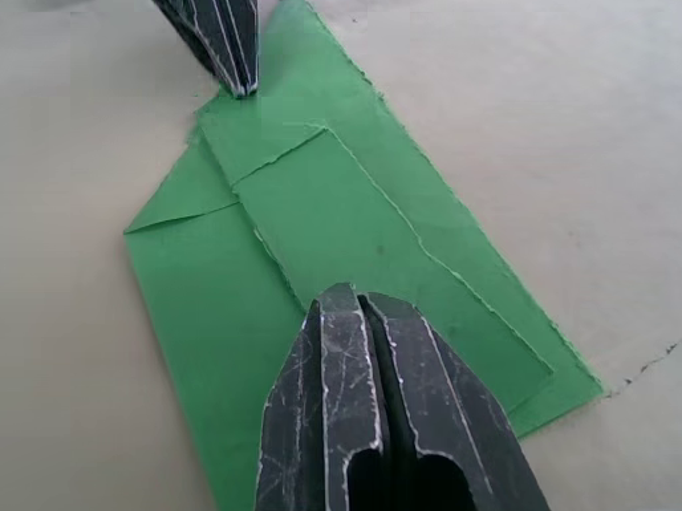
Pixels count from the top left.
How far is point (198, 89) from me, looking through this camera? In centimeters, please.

14.7 centimeters

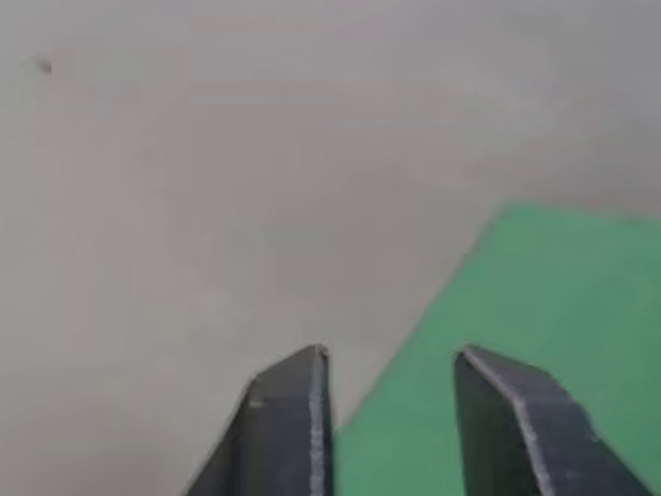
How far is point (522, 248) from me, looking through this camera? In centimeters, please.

20.3 centimeters

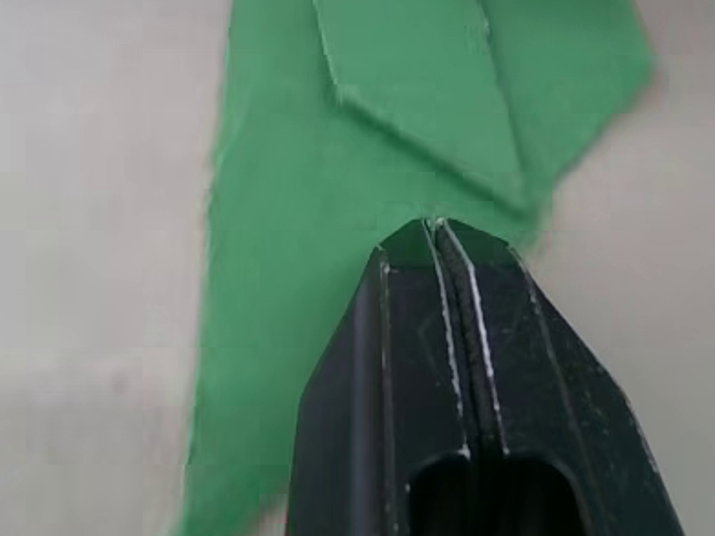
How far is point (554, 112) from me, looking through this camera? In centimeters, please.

11.9 centimeters

